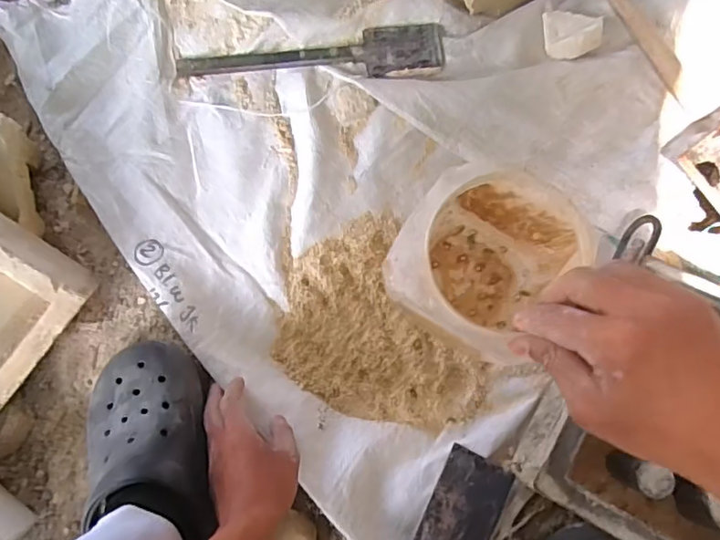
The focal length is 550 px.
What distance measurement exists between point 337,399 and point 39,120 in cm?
47.2

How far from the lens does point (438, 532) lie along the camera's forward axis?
21.62 inches

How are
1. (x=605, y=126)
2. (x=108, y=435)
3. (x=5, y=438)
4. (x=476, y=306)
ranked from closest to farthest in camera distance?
(x=476, y=306)
(x=108, y=435)
(x=5, y=438)
(x=605, y=126)

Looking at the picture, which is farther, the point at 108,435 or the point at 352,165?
the point at 352,165

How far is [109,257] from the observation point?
62.9cm

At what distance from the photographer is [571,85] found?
0.645 meters

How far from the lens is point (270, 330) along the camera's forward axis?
2.001 ft

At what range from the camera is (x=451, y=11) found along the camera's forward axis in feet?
2.197

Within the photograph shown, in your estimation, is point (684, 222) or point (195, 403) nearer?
point (195, 403)

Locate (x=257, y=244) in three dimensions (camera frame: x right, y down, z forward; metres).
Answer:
(-0.116, -0.030, 0.624)

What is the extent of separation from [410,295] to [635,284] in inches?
4.93

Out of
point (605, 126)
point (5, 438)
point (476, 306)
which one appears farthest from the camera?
point (605, 126)

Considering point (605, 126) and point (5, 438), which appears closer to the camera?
point (5, 438)

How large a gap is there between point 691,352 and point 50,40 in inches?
28.83

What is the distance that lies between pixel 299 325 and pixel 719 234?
1.500 feet

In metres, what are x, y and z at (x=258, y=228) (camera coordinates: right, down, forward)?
(-0.116, -0.048, 0.629)

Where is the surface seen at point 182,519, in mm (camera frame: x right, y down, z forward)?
(-148, 208, 458)

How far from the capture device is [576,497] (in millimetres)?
467

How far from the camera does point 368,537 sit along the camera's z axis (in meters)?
0.549

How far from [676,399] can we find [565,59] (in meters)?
0.515

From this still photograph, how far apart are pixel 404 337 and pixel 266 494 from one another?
22.4 centimetres

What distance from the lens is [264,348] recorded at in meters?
0.605

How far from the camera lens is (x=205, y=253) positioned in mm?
621
